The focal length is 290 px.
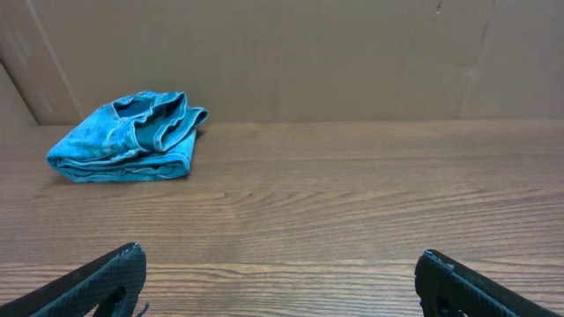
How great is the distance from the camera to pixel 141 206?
1.253 feet

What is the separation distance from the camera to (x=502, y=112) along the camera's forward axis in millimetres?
607

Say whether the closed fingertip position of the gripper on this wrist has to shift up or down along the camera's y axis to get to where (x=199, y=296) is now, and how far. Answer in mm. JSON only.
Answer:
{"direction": "down", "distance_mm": 94}

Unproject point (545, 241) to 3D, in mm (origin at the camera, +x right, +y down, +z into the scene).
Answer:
(290, 91, 314)

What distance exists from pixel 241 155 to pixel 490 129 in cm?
49.3

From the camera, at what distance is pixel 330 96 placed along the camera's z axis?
588mm

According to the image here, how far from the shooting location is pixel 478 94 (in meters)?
0.586

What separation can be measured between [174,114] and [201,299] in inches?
13.35

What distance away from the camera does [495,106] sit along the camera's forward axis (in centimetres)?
60.0

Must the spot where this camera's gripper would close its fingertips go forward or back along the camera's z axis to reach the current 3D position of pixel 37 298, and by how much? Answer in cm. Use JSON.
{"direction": "back", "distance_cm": 3.7}

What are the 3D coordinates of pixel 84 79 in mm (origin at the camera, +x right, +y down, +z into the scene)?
(-402, -161, 572)

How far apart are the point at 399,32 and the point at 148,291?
0.558 metres

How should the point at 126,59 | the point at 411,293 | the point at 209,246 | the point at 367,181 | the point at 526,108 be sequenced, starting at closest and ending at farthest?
the point at 411,293 → the point at 209,246 → the point at 367,181 → the point at 126,59 → the point at 526,108

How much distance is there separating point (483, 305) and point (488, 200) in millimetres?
387

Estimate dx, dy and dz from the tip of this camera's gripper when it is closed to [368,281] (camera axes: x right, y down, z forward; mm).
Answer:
(84, 84, 181)

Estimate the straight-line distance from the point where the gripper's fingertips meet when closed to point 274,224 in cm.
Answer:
25.6

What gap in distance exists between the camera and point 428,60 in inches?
21.69

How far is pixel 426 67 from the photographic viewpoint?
1.830ft

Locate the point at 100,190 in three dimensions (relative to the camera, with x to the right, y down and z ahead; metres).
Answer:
(-0.269, 0.046, 0.417)

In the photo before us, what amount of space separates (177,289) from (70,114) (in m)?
0.543

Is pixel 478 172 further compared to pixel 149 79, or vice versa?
pixel 149 79

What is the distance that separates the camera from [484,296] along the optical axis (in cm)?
6.5

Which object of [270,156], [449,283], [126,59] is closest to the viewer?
[449,283]

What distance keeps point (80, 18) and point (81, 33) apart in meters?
0.026

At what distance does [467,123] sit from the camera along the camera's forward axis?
1.946 feet

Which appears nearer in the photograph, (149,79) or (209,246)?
(209,246)

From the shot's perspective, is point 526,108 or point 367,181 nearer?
point 367,181
